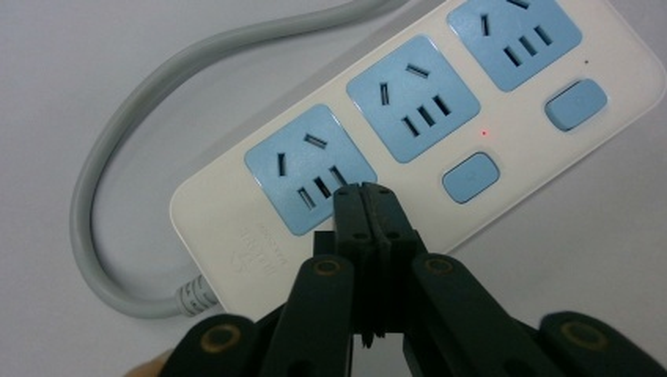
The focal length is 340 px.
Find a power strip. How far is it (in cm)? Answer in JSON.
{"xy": [490, 96], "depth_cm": 11.4}
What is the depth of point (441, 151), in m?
0.11
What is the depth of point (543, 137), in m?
0.11
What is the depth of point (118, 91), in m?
0.15
